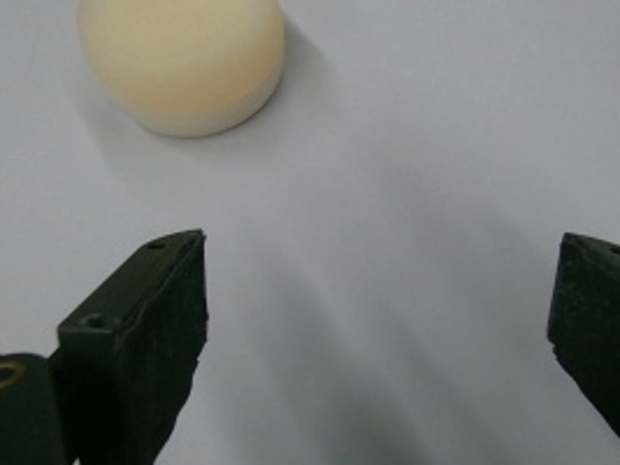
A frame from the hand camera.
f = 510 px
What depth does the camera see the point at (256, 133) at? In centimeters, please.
17.2 cm
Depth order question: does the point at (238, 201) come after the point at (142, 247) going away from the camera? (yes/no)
yes
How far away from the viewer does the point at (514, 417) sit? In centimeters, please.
12.7 cm
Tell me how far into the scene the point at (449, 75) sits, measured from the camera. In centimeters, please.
17.7 cm
